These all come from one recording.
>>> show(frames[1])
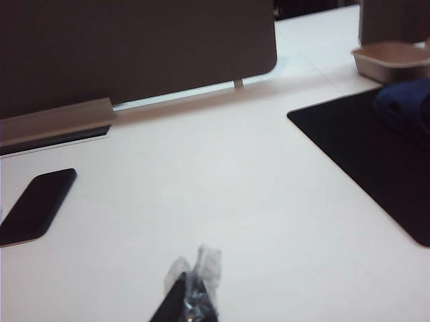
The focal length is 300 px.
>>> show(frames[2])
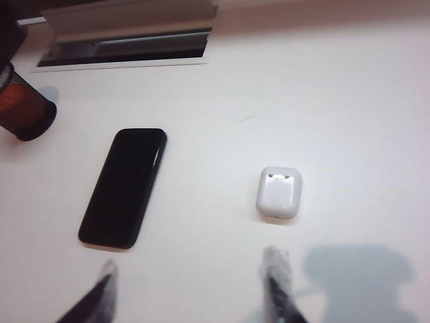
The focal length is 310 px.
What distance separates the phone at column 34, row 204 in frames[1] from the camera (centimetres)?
about 49.0cm

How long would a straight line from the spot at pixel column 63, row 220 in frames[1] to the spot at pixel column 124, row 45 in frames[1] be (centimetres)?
about 43.0cm

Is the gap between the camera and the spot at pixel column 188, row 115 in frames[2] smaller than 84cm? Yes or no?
yes

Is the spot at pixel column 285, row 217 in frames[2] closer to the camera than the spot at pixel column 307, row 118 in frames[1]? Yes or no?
yes

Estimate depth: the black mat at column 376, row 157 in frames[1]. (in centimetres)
about 43.5cm

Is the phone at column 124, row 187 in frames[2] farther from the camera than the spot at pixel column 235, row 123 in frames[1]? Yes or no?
no

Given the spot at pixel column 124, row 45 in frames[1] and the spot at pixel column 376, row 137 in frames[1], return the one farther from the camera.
the spot at pixel column 124, row 45 in frames[1]

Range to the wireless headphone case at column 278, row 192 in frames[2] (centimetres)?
about 32.7cm

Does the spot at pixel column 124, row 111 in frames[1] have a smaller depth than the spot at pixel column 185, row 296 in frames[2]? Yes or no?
no

